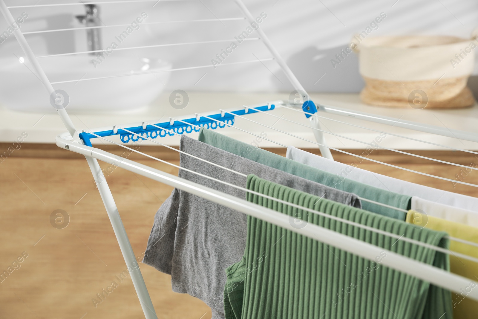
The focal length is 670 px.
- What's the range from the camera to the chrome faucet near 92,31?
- Maybe 90.8 inches.
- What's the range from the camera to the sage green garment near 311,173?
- Maybe 47.2 inches.
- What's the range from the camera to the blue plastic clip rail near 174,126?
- Maybe 57.1 inches.
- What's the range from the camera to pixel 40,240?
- Maybe 81.5 inches.
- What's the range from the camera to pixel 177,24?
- Maybe 95.2 inches.
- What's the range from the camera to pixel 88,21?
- Maybe 91.4 inches.
